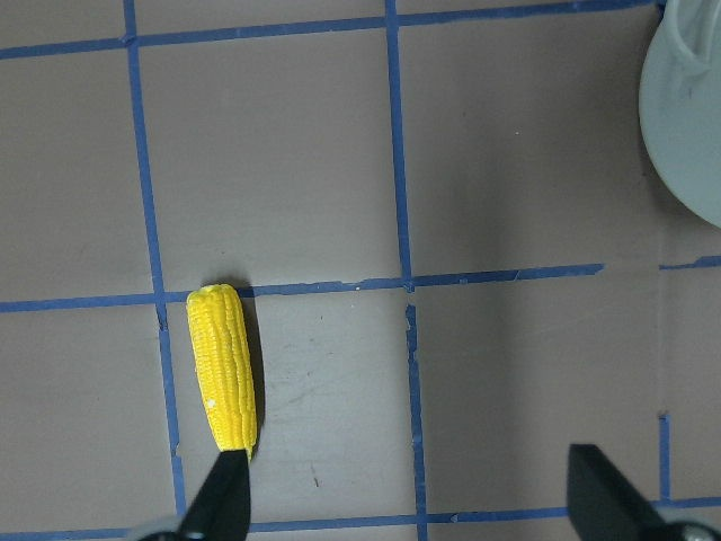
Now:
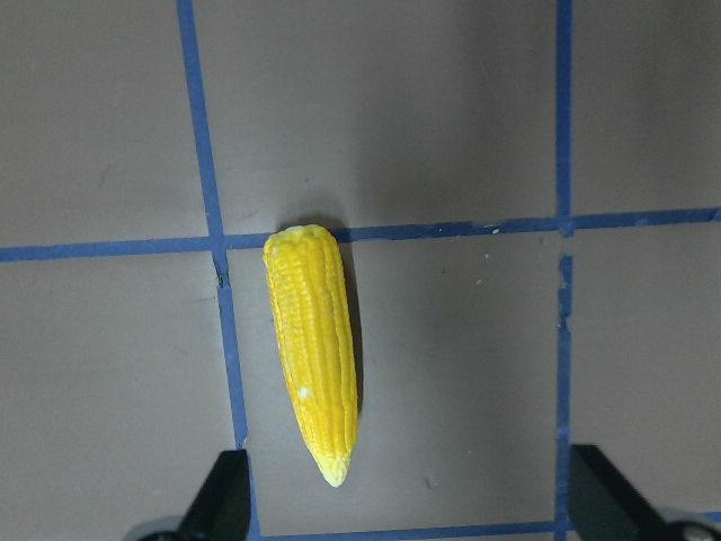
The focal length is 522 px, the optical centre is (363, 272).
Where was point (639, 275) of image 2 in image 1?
[463, 320]
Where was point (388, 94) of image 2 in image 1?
[277, 194]
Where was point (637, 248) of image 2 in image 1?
[460, 300]
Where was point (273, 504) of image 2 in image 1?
hidden
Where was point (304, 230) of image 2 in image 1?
[214, 287]
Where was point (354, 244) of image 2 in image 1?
[256, 298]
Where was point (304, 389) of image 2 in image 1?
[211, 401]
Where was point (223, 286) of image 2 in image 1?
[163, 329]
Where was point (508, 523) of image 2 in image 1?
[381, 517]
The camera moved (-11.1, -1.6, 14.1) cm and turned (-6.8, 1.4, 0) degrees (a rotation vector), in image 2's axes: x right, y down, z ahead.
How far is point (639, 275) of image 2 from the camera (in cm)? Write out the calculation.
Match in image 1: (463, 320)
Lens distortion: small
Without the rotation = (463, 320) rotated by (6.8, -1.4, 0) degrees = (449, 258)
Disparity in x = 449 − 639 = -190 px
Pixels from centre = 449 − 363 = 86 px
Depth = (focal length × move right − pixels from centre × move ahead) ÷ disparity = (522 × (-11.1) − 86 × 14.1) ÷ (-190) = (-5794.2 − 1212.6) ÷ (-190) = -7006.8 ÷ (-190) = 36.9 cm
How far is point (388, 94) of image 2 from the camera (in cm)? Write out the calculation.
Match in image 1: (277, 194)
Lens distortion: small
Without the rotation = (277, 194) rotated by (6.8, -1.4, 0) degrees = (261, 129)
Disparity in x = 261 − 388 = -127 px
Pixels from centre = 261 − 363 = -102 px
Depth = (focal length × move right − pixels from centre × move ahead) ÷ disparity = (522 × (-11.1) − (-102) × 14.1) ÷ (-127) = (-5794.2 − (-1438.2)) ÷ (-127) = -4356 ÷ (-127) = 34.3 cm
